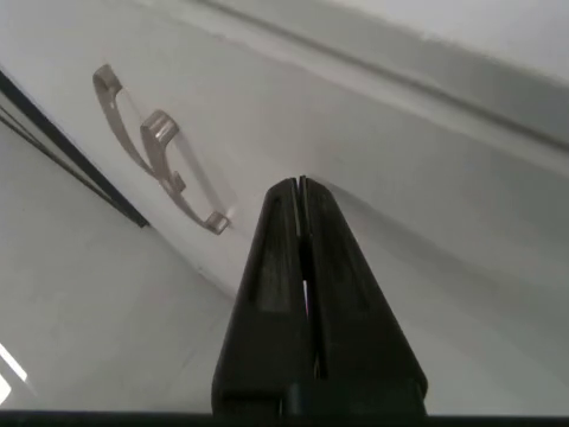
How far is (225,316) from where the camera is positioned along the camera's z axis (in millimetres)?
793

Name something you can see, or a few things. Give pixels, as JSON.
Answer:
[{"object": "door", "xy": [451, 237]}]

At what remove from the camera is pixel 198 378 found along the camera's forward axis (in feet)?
2.470

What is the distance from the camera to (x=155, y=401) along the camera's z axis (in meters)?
0.748

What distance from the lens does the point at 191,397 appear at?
2.448 ft

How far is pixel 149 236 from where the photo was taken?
894mm

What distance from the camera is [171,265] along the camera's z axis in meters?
0.854

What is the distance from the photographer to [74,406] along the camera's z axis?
0.772 metres

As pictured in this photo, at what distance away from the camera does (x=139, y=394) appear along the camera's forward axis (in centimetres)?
76.1
